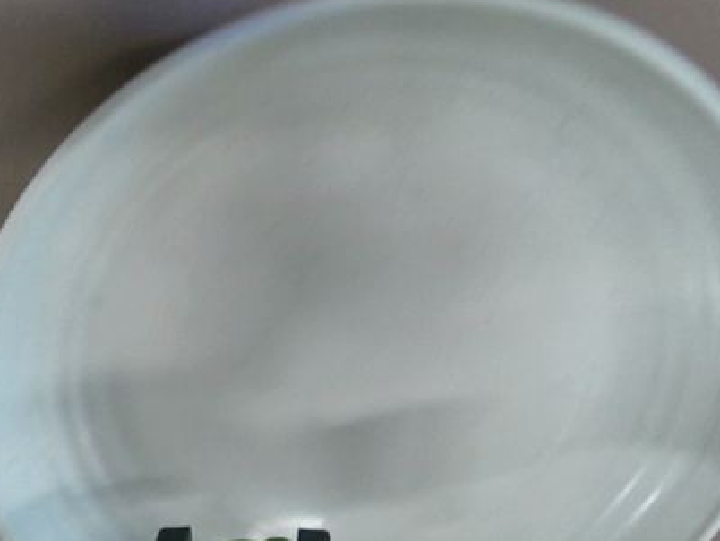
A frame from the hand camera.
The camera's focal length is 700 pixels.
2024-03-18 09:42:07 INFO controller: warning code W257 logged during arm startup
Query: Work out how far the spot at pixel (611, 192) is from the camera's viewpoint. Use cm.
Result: About 17.2 centimeters.
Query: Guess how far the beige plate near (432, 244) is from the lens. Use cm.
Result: About 17.2 centimeters.
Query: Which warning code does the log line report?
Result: W257
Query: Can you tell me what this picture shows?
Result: A blurry close-up of an empty, pale round dish on a brownish surface, with dark gripper tips just visible at the bottom edge.
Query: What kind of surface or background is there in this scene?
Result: A plain, blurry brownish surface
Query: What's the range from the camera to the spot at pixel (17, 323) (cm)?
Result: About 14.3 centimeters.
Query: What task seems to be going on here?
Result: Unclear; perhaps a gripper approaching a dish
